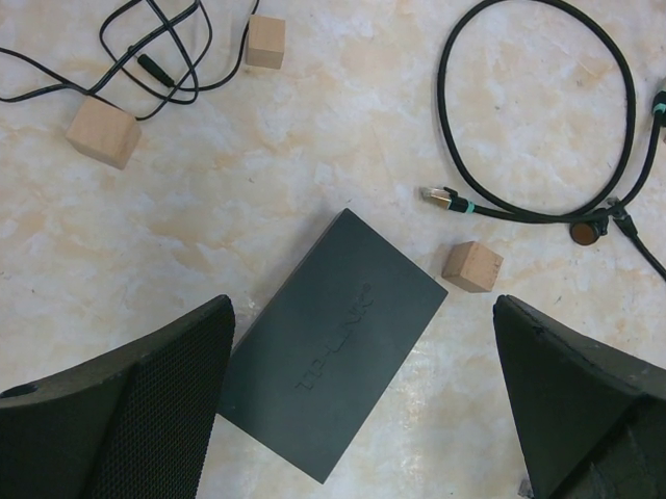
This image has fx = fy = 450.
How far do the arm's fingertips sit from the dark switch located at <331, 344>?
roughly 16.3 cm
